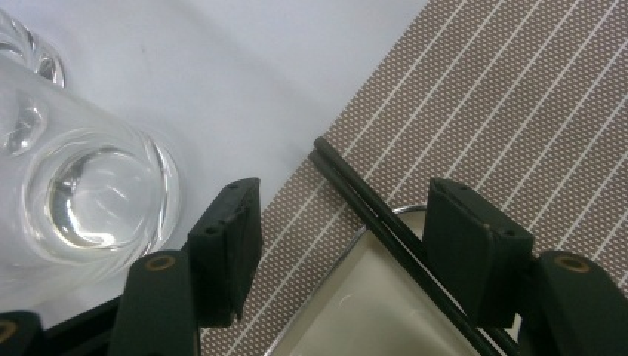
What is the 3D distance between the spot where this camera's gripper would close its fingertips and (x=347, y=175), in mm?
23

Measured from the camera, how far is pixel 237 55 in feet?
0.480

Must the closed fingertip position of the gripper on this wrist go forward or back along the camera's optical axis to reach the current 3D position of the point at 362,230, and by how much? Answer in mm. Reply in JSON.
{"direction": "forward", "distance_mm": 21}

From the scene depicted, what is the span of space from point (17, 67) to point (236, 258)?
5.79 inches

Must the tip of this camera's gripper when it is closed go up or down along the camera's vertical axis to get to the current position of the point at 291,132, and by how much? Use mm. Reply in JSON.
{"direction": "up", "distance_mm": 26}

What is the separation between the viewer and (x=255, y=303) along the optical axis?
0.438 ft

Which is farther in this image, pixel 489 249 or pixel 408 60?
pixel 408 60

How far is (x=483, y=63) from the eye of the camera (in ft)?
0.454

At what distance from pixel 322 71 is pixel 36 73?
128 mm

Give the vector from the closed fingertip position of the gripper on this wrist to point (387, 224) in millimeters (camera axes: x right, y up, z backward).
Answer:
(20, -12, -15)

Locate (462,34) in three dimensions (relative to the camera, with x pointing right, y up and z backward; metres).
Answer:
(0.065, 0.063, -0.140)

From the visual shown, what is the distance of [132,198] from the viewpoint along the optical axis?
142 millimetres

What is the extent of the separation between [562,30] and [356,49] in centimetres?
8.8

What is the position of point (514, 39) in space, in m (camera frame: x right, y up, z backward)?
(0.087, 0.060, -0.138)

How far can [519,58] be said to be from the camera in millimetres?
137

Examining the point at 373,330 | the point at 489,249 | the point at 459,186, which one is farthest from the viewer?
the point at 373,330

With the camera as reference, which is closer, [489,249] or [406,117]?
[489,249]

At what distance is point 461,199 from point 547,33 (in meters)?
0.108

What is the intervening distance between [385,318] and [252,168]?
3.26 inches

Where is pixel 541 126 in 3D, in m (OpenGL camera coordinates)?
(0.095, 0.021, -0.134)

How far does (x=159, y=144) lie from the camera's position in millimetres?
144

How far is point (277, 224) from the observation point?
0.447ft

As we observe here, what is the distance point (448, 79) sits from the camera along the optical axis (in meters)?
0.138

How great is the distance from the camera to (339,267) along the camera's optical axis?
0.132 m

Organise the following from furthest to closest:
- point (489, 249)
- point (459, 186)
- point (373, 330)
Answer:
point (373, 330) > point (459, 186) > point (489, 249)

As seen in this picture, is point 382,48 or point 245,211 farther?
point 382,48
